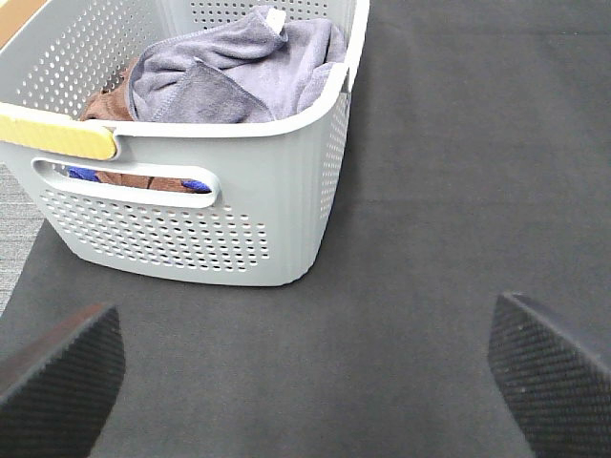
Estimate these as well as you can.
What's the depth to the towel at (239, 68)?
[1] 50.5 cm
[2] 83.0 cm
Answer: 1
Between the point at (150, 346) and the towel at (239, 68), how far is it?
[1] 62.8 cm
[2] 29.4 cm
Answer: 2
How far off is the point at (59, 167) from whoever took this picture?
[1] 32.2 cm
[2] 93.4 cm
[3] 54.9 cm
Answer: 1
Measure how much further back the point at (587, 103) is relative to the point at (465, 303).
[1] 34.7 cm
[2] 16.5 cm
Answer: 2
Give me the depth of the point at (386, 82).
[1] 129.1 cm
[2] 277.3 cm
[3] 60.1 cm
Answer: 3
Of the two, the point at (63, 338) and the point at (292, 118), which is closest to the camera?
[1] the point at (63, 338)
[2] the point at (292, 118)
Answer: 1
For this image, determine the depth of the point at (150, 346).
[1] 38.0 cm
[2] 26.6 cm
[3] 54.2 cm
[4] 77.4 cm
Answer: 1
